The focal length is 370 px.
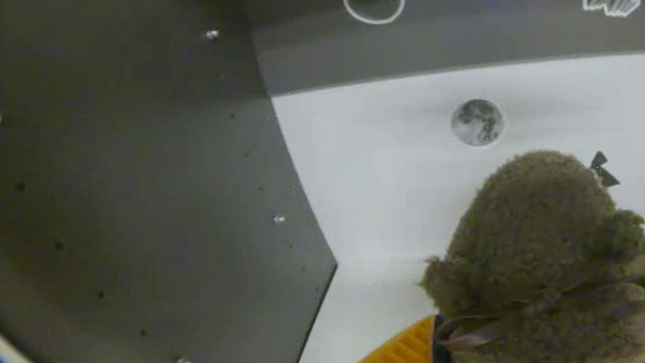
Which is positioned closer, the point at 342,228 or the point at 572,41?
the point at 572,41

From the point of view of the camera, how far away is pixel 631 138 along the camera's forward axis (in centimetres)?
20.2

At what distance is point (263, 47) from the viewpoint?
0.271m

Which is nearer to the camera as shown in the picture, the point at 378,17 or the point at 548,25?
the point at 548,25

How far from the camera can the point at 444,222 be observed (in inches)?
12.45

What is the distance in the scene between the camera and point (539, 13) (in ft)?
0.592

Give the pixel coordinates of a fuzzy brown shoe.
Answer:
(554, 276)

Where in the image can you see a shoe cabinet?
(90, 149)

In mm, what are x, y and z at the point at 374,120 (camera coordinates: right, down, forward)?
(40, -54, 278)

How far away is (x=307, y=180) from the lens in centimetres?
34.1

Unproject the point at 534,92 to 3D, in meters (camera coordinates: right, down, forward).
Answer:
(0.146, -0.069, 0.216)

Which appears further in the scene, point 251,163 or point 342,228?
point 342,228

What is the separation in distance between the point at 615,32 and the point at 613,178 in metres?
0.139

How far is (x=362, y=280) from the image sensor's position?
1.118 feet

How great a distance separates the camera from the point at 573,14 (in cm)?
17.0

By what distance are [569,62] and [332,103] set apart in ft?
0.600

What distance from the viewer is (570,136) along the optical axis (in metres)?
0.224

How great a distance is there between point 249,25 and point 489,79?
18.9cm

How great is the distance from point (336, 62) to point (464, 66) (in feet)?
0.310
